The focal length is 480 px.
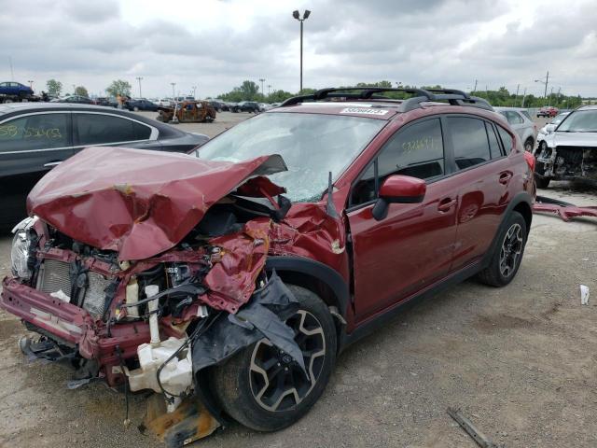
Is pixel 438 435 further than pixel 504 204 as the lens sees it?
No

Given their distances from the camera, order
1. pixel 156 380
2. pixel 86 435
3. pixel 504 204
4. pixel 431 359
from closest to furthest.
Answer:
pixel 156 380 → pixel 86 435 → pixel 431 359 → pixel 504 204

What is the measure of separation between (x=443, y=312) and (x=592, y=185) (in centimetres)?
729

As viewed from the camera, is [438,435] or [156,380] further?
[438,435]

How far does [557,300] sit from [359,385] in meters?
2.52

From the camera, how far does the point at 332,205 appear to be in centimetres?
272

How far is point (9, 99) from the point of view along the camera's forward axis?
37.8m

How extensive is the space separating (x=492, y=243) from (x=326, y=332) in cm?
228

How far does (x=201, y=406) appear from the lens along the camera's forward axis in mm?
2611

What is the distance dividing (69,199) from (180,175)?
22.7 inches

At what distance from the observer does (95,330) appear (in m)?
2.17

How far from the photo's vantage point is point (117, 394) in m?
2.84

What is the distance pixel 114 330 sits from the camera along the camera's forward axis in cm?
217

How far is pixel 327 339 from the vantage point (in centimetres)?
271

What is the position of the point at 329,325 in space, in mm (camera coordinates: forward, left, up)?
(2697, -174, -565)

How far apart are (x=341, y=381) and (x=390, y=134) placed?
1620 millimetres

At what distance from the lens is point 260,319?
219cm

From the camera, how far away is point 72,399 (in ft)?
9.25

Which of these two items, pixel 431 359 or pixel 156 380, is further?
pixel 431 359

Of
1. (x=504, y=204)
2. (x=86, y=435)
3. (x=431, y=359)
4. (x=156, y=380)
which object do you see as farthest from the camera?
(x=504, y=204)

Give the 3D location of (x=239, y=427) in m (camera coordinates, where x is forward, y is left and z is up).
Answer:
(2.62, 0.32, -1.10)

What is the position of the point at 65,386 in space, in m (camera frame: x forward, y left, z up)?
(2.93, 1.41, -0.99)

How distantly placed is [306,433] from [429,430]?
68 cm
